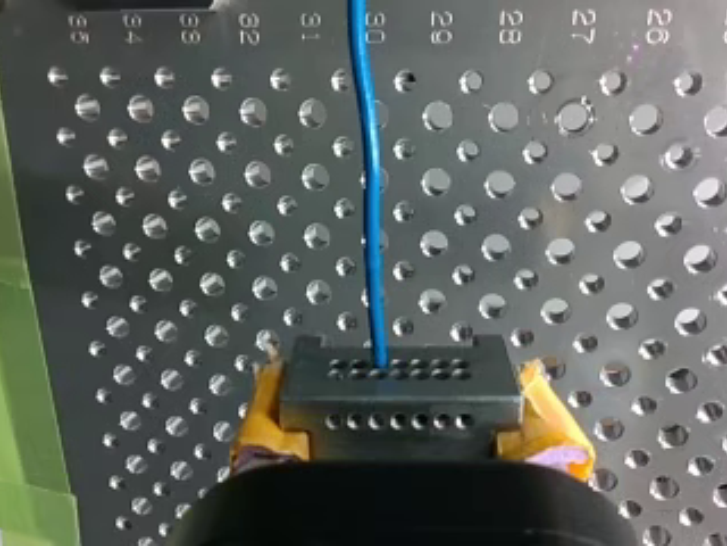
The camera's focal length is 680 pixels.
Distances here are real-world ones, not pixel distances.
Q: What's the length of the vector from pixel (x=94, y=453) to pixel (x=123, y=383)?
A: 3.9 cm.
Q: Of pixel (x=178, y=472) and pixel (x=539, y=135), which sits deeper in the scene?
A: Pixel (x=178, y=472).
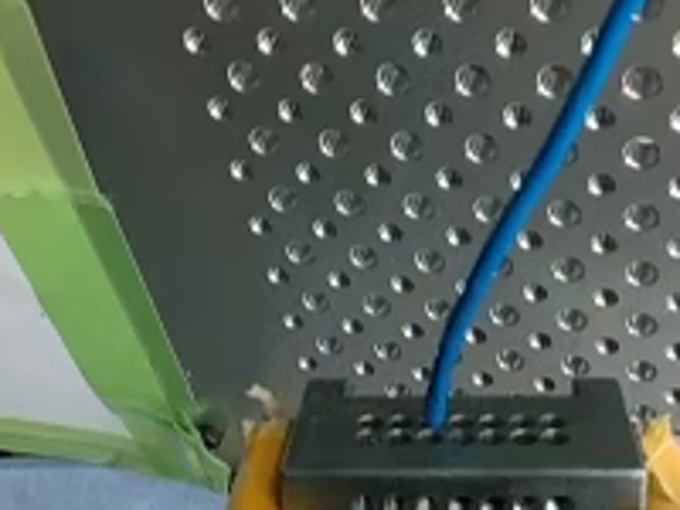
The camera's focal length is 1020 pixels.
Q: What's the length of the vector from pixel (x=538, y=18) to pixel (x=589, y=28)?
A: 1.2 cm.
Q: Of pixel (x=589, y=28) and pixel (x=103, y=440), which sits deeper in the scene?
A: Pixel (x=103, y=440).
